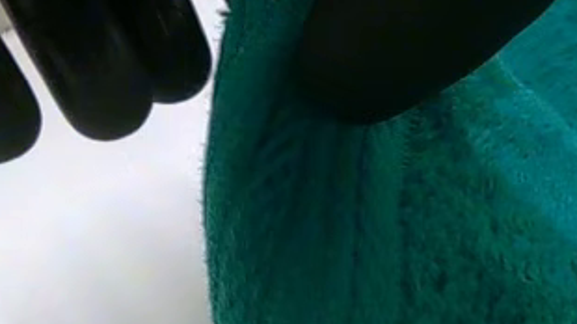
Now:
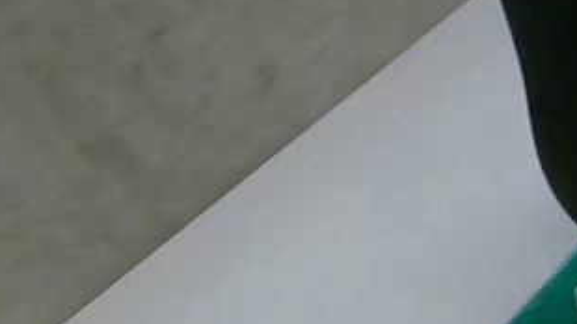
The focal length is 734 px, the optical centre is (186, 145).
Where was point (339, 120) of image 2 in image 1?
out of view
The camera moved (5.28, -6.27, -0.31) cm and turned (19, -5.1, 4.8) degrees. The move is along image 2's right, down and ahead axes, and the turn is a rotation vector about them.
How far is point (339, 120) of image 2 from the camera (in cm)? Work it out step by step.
In image 1: out of view, so can't triangulate
Depth by eye ~ 72.2 cm
